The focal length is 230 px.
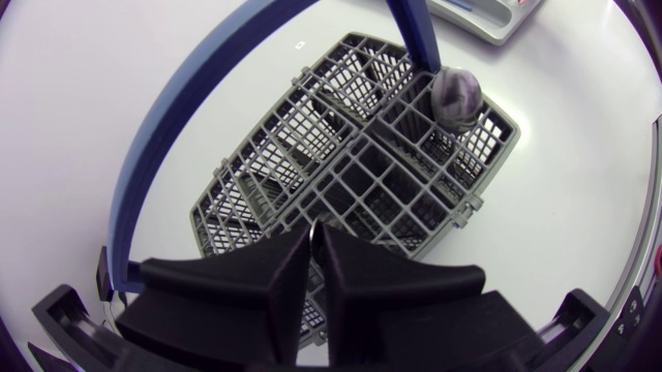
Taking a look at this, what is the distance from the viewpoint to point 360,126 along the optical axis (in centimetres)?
14.0

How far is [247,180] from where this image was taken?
173mm

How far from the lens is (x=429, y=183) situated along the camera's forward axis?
0.355 ft

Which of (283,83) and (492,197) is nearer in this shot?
(492,197)

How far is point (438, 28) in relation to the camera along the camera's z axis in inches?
10.41

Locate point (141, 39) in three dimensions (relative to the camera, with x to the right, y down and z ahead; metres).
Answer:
(-0.425, -0.304, 0.367)

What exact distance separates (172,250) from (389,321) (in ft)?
1.587

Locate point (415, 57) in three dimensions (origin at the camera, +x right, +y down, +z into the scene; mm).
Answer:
(55, -65, 119)

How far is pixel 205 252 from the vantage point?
0.167 m

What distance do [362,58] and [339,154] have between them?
8.2 cm

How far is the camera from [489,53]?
0.722ft

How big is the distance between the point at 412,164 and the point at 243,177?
12.2cm

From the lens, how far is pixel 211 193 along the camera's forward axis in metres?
0.181

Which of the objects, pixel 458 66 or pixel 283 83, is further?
pixel 283 83

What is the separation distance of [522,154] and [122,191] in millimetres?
304

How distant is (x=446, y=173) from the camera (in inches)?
4.18

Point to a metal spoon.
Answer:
[456,93]

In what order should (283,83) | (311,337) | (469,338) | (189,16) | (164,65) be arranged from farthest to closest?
(164,65) → (189,16) → (283,83) → (311,337) → (469,338)
